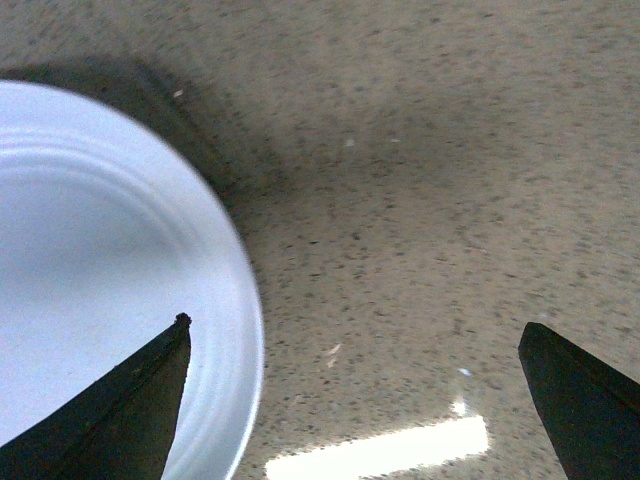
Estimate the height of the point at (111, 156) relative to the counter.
0.024 meters
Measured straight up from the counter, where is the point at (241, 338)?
0.021 meters
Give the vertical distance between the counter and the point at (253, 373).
0.030 meters
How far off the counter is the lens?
0.191 meters
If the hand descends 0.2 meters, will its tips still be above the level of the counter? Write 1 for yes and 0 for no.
0
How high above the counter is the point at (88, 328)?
0.015 meters
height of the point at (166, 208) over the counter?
0.016 meters
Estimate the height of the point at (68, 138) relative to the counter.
0.025 meters
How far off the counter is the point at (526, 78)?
0.000 meters
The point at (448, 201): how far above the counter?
0.000 meters
